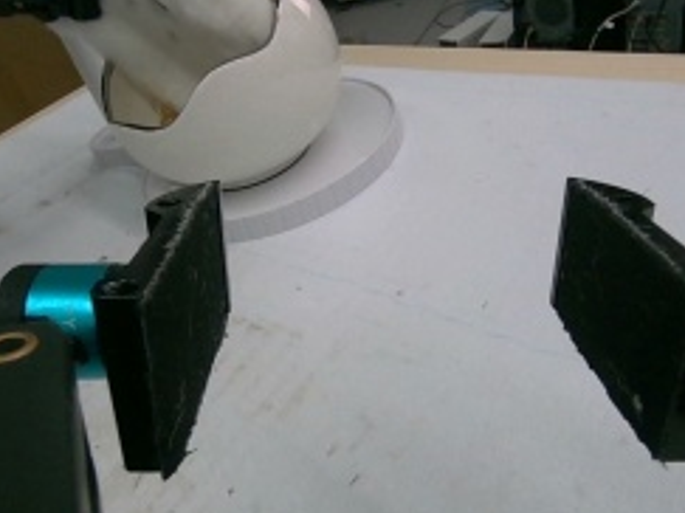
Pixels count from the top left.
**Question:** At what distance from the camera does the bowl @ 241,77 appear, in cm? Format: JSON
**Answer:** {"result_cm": 28.5}

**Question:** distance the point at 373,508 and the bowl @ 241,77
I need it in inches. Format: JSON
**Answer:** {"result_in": 7.7}

